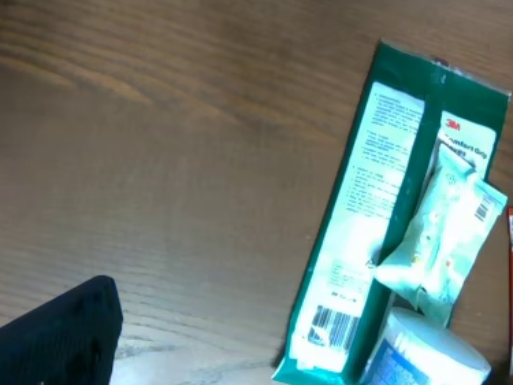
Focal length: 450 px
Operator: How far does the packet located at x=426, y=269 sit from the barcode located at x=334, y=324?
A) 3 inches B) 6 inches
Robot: A
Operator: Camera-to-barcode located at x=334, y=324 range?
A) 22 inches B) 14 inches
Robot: B
